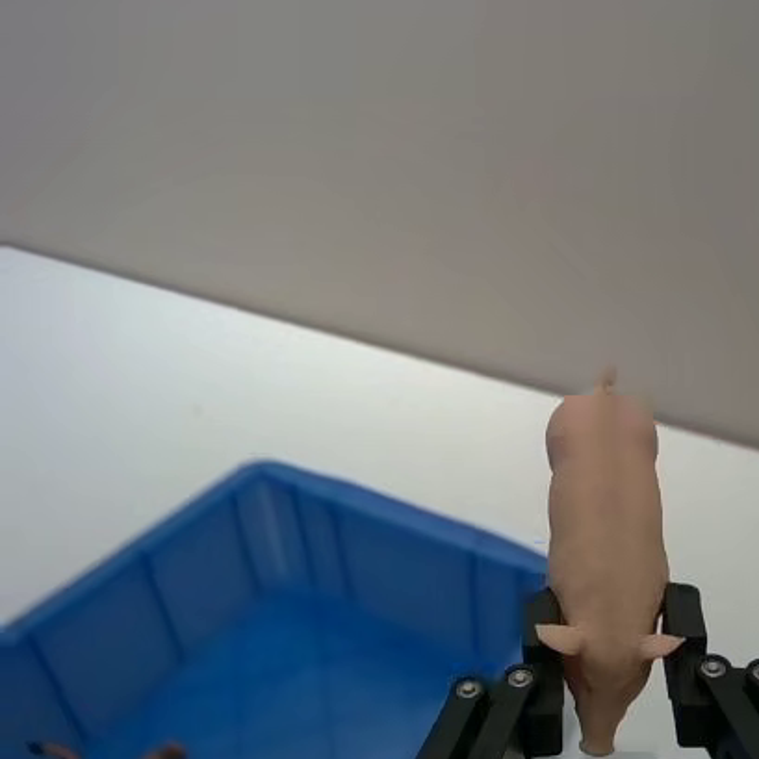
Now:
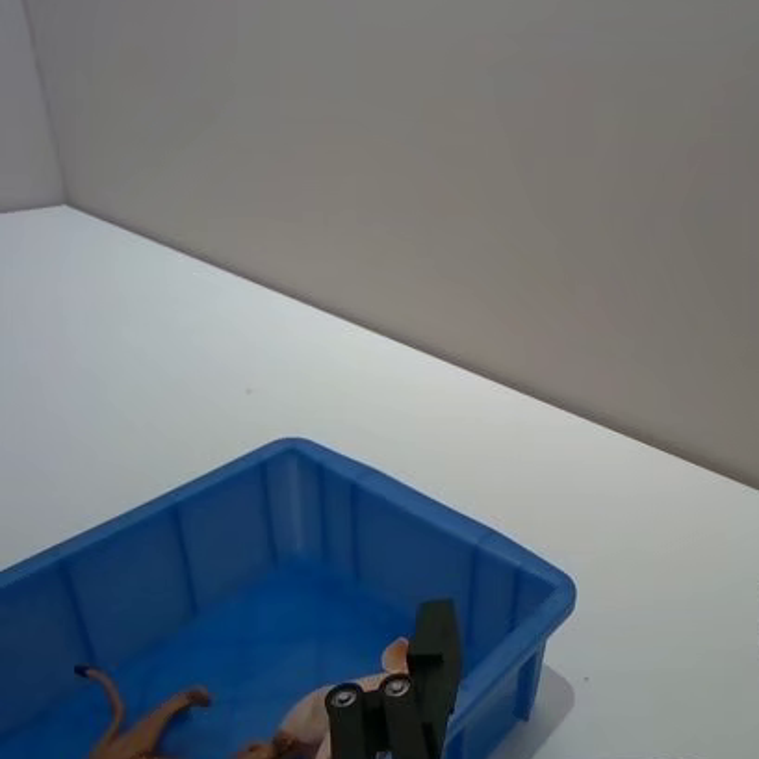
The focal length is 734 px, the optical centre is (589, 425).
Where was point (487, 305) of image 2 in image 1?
[439, 293]
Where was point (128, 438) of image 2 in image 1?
[79, 484]
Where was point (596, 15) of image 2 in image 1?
out of view
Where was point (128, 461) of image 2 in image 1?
[83, 508]
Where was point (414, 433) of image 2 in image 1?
[383, 436]
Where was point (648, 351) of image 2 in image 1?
[613, 321]
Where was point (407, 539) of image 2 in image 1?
[397, 552]
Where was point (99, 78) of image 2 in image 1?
out of view
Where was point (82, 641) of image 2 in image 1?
[64, 712]
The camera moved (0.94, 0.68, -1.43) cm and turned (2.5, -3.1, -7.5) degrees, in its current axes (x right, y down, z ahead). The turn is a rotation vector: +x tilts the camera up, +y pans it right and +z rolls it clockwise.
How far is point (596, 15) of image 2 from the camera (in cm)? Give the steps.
In image 1: out of view, so can't triangulate
Depth by eye ~ 44.7 cm
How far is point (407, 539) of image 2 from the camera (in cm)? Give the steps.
In image 1: (397, 552)
Lens distortion: small
Corrected for the turn = (397, 552) rotated by (-2.5, 3.1, 7.5) degrees = (421, 560)
Disparity in y = 560 - 539 = 21 px
Pixels from centre = 560 - 425 = 135 px
Depth = (focal length * move down - pixels from centre * move ahead) / disparity = (734 * 0.68 - 135 * (-1.43)) / 21 = (499.12 - (-193.05)) / 21 = 692.17 / 21 = 33.0 cm
